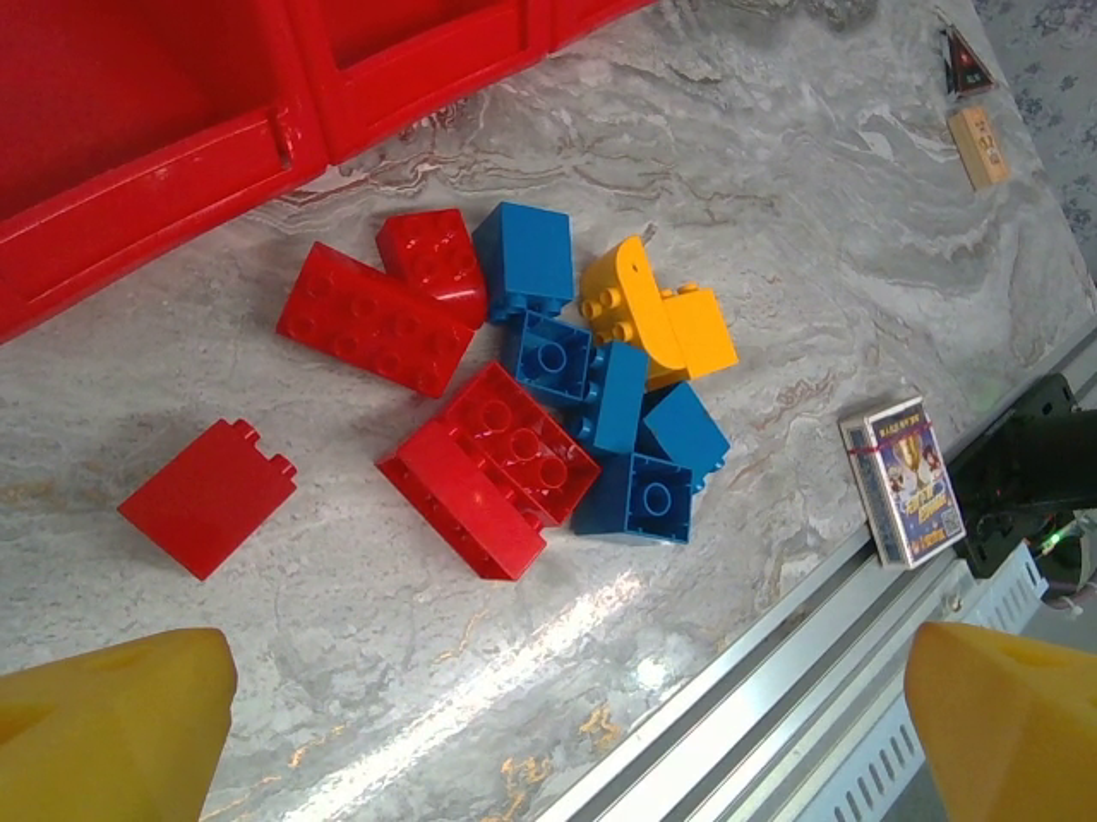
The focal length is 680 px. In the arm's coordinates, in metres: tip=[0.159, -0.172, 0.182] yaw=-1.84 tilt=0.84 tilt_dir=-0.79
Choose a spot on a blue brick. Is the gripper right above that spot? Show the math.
Blue brick: pixel (604, 427)
Where the gripper would land: (336, 616)
Error right in the picture ≈ 0.094 m
Error up in the picture ≈ 0.074 m
Picture right, in the arm's axes = (cos(yaw), sin(yaw)) = (cos(-1.84), sin(-1.84)) = (-0.266, -0.964)
Picture up, in the arm's axes = (-sin(yaw), cos(yaw)) = (0.964, -0.266)
Move = error right · picture right + error up · picture up = 0.094 · (-0.266, -0.964) + 0.074 · (0.964, -0.266) = (0.046, -0.110) m
Target = tip + move = (0.159, -0.172) + (0.046, -0.110) = (0.205, -0.282) m
Distance to move = √(0.046² + (-0.110)²) = 0.119 m
Lined up (within 0.02 m)? 0.119 ≥ 0.02, so no
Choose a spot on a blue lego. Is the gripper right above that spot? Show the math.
Blue lego: pixel (523, 240)
Where the gripper would land: (336, 616)
Error right in the picture ≈ 0.056 m
Error up in the picture ≈ 0.146 m
Picture right, in the arm's axes = (cos(yaw), sin(yaw)) = (cos(-1.84), sin(-1.84)) = (-0.266, -0.964)
Picture up, in the arm's axes = (-sin(yaw), cos(yaw)) = (0.964, -0.266)
Move = error right · picture right + error up · picture up = 0.056 · (-0.266, -0.964) + 0.146 · (0.964, -0.266) = (0.126, -0.093) m
Target = tip + move = (0.159, -0.172) + (0.126, -0.093) = (0.285, -0.265) m
Distance to move = √(0.126² + (-0.093)²) = 0.157 m
Lined up (within 0.02 m)? 0.157 ≥ 0.02, so no
